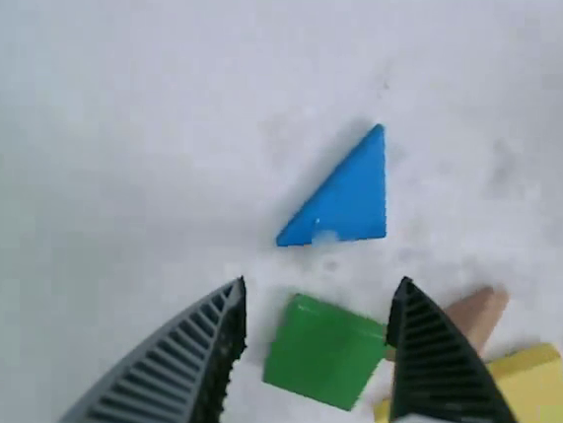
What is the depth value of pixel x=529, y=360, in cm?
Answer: Approximately 15.4cm
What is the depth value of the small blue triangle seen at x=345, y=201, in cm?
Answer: Approximately 12.9cm
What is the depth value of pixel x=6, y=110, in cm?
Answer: Approximately 12.6cm
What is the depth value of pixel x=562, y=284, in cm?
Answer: Approximately 14.8cm
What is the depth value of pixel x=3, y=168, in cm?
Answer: Approximately 13.2cm
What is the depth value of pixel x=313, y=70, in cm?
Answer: Approximately 12.2cm
